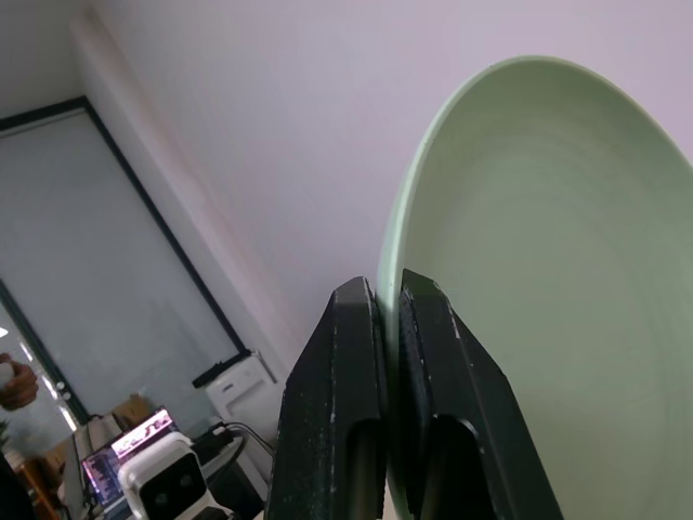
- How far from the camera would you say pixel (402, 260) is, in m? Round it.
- 0.08 m
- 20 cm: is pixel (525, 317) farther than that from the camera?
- No
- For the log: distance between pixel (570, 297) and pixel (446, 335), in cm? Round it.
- 10 cm
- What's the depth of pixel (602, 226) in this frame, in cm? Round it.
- 17 cm
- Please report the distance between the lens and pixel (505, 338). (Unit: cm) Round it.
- 13 cm
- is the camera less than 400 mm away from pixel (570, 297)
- Yes
